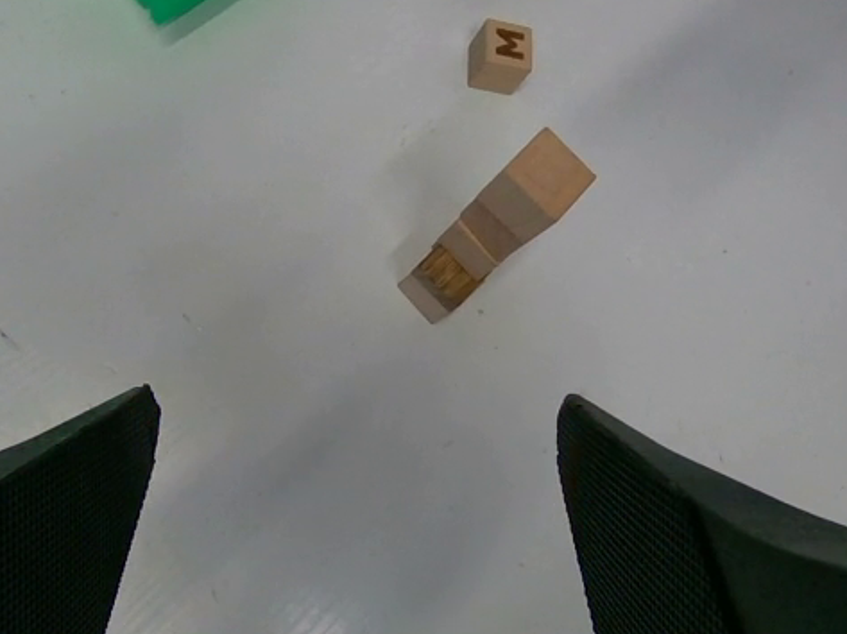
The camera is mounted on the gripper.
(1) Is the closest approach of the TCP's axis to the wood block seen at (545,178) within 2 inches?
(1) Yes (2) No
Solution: 2
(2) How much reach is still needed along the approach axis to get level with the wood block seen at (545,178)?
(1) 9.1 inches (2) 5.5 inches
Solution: 2
